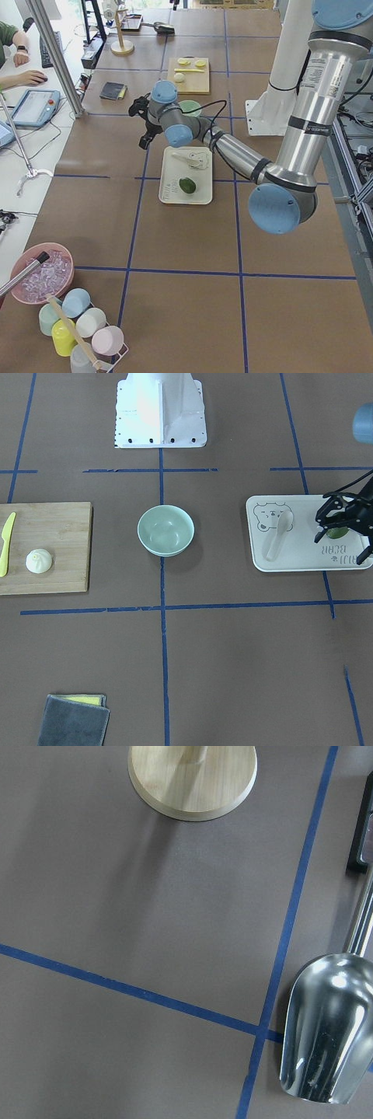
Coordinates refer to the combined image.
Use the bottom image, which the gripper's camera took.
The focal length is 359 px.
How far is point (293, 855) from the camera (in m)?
0.40
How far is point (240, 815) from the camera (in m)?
0.41
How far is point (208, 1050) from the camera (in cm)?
35.7
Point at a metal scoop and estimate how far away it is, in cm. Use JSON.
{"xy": [333, 1032], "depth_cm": 33.2}
